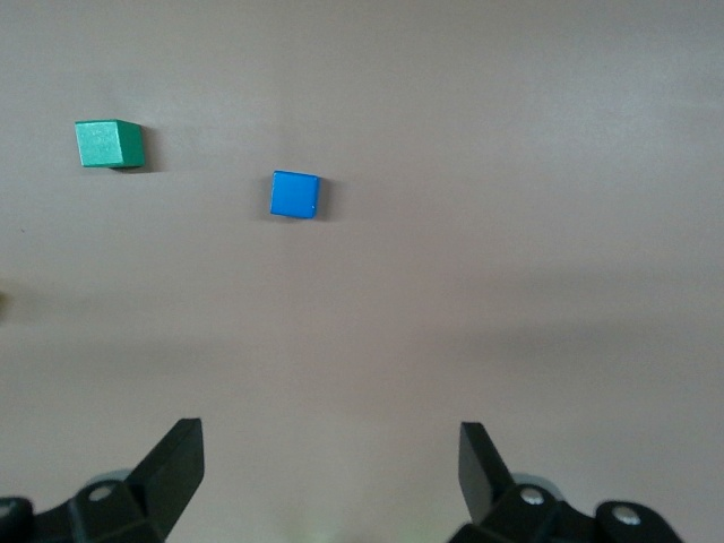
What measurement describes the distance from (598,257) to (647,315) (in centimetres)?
10.6

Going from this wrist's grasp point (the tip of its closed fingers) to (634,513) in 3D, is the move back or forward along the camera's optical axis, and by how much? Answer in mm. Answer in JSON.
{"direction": "back", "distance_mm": 69}

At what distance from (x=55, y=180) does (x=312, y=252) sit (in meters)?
0.334

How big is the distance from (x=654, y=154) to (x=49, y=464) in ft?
3.003

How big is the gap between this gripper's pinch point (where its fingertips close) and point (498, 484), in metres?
0.068

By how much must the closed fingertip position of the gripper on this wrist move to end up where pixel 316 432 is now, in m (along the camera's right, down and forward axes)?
(-0.057, 0.163, 0.445)

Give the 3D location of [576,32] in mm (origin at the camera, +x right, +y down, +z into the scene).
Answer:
(247, -282, 507)

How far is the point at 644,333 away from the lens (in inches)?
22.72

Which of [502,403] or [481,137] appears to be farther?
[502,403]

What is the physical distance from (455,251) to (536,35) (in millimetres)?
270

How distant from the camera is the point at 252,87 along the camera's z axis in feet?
1.711

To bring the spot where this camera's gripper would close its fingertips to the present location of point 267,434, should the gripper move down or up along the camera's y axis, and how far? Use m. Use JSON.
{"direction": "down", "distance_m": 0.167}

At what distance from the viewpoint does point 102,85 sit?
52.2 cm

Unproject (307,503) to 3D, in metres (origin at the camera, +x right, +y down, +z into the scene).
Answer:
(-0.084, 0.335, 0.632)

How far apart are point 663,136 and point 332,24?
0.422m

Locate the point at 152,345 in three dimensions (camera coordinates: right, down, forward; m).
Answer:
(-0.286, 0.097, 0.586)

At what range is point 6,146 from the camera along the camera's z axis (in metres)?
0.537

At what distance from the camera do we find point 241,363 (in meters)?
0.590

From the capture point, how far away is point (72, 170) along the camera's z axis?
1.778 feet

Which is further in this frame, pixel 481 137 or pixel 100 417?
pixel 100 417

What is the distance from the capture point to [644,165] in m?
0.536

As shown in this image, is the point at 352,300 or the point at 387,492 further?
the point at 387,492

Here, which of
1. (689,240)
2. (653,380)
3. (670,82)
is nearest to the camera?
(670,82)

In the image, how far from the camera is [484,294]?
0.569 m

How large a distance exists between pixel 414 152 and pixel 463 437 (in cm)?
44.4

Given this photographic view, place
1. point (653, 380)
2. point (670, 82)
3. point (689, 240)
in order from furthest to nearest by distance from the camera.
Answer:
point (653, 380) > point (689, 240) > point (670, 82)

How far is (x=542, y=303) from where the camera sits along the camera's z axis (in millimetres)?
571
